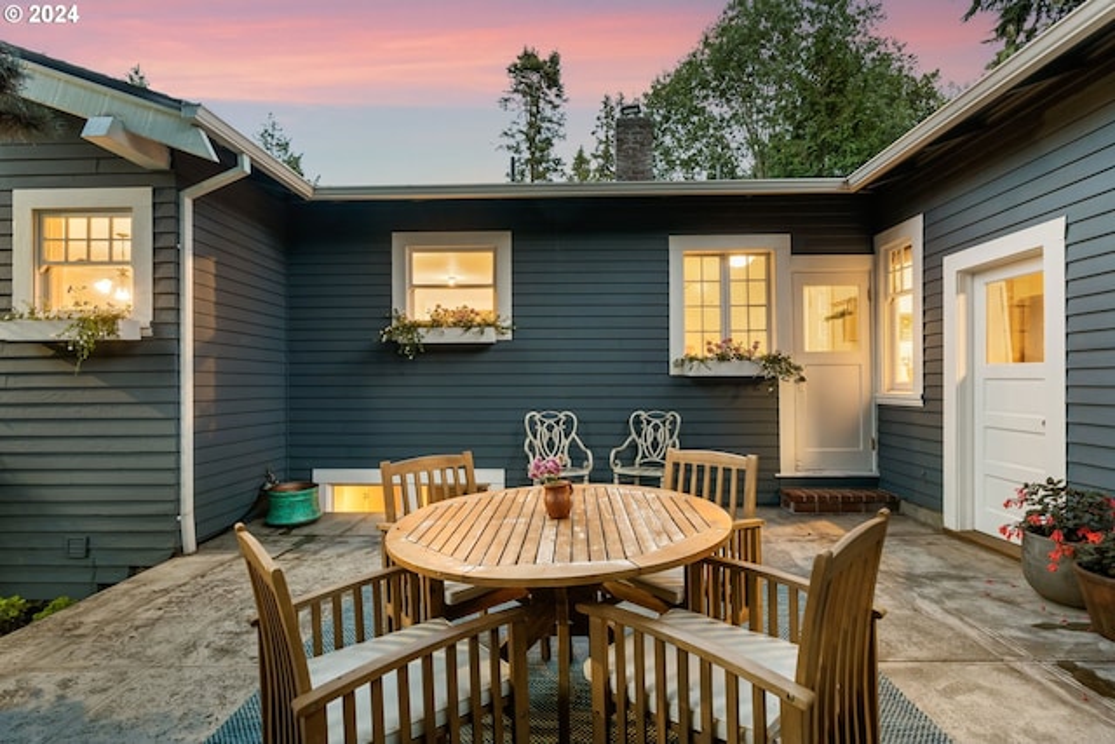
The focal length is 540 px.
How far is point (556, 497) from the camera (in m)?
1.955
